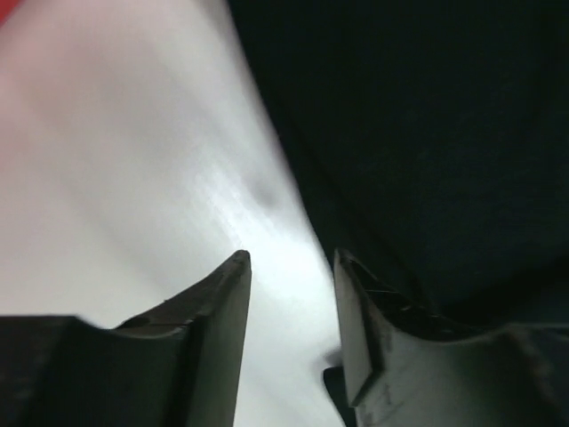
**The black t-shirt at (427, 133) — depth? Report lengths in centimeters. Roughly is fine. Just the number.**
16

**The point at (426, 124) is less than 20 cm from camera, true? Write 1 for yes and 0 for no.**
1

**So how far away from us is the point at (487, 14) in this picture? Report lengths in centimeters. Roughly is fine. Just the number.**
14

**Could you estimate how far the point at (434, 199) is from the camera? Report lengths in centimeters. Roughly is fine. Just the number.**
17

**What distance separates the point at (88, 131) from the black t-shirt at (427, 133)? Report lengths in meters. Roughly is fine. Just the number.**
0.16

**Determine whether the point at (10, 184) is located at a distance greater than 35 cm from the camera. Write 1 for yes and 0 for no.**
0

